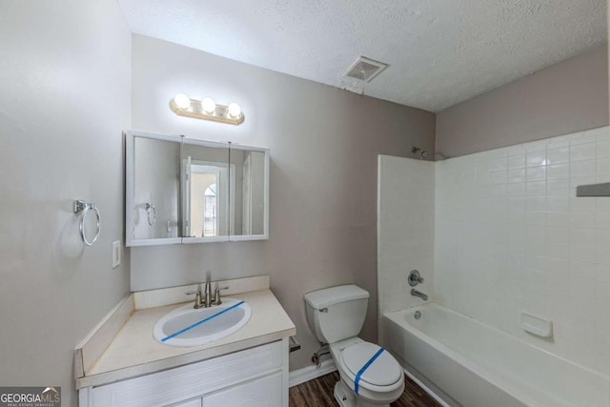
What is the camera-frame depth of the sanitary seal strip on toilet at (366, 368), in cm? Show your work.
Edge pixels: (382, 347), (355, 393)
True size across the view ≈ 33.0 cm
Size in the image = √((382 - 355)² + (393 - 347)²) = 53 px
Focal length ≈ 230 px
Depth = focal length · true size / size in the image = 230 · 33.0 / 53 = 143.2 cm
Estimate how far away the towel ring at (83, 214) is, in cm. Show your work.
Edge pixels: (79, 199), (91, 245)
True size across the view ≈ 17.7 cm
Size in the image = √((91 - 79)² + (245 - 199)²) = 48 px
Depth = focal length · true size / size in the image = 230 · 17.7 / 48 = 84.8 cm
